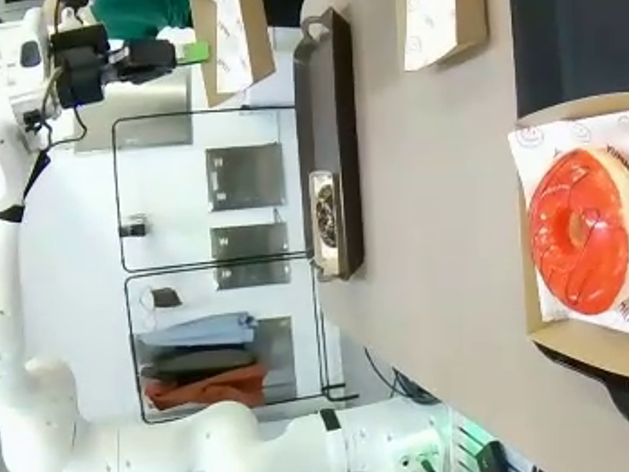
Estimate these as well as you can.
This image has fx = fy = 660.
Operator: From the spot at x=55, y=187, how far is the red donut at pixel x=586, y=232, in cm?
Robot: 407 cm
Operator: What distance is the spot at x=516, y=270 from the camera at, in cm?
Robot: 48 cm
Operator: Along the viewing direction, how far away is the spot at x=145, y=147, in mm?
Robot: 4066 mm
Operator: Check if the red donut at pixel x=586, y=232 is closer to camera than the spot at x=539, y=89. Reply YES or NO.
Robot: YES
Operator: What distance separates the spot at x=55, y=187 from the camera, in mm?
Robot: 3972 mm
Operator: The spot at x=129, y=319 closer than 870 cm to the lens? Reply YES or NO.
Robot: YES
